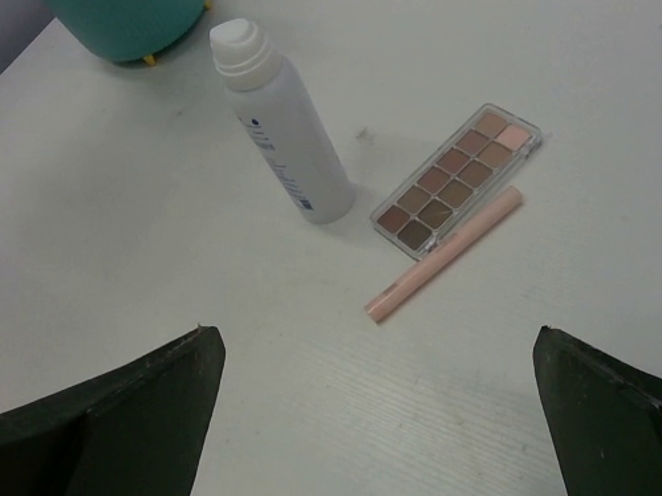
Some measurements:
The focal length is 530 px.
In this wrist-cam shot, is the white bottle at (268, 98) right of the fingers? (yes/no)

No

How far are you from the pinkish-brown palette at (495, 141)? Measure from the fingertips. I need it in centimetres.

26.9 centimetres

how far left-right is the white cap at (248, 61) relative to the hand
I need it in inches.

2.6 inches left

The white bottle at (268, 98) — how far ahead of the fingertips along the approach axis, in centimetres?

17.2 centimetres

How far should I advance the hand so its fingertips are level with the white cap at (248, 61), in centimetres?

17.2 centimetres

